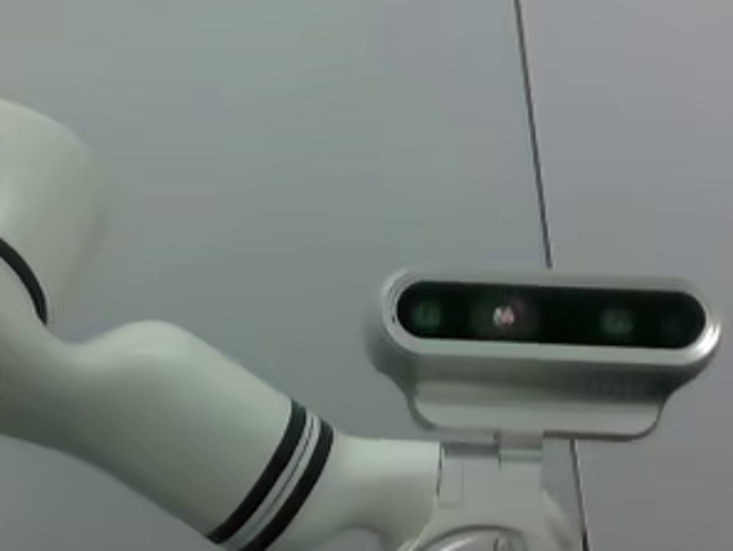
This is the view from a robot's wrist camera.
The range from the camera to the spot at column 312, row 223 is 0.775 meters.
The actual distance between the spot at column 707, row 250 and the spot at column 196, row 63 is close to 0.278 meters.
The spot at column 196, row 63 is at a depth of 0.770 meters.
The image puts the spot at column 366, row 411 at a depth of 0.780 meters.
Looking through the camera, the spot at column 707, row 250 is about 0.782 meters away.
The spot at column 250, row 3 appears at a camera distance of 0.770 meters.
